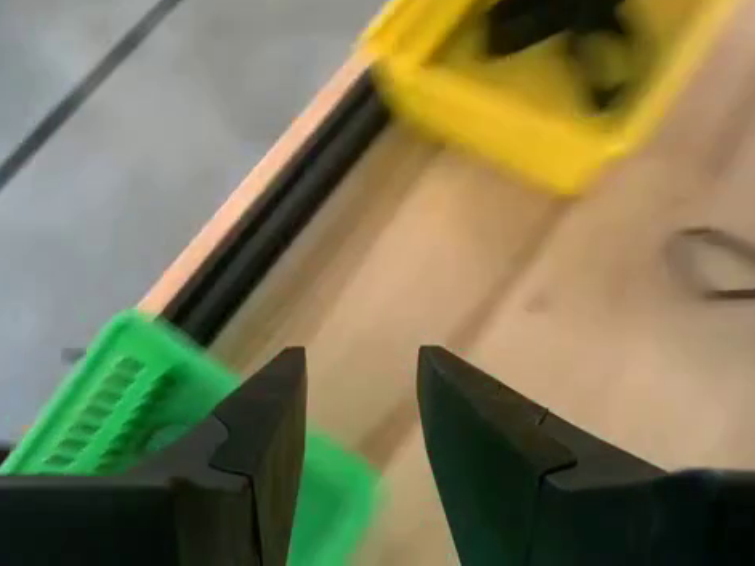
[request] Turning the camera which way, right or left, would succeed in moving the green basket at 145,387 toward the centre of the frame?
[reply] left
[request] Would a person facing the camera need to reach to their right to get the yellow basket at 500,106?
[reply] no
